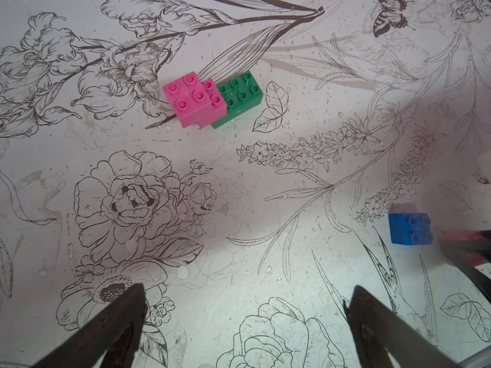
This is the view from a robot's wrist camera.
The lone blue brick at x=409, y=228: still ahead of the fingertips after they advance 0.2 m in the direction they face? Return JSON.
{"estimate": false}
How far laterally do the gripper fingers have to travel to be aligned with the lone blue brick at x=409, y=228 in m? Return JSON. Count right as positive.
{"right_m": 0.173}
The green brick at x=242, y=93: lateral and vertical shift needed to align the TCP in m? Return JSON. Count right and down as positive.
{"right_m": -0.006, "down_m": -0.066}
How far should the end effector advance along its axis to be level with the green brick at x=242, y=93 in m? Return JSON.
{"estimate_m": 0.175}
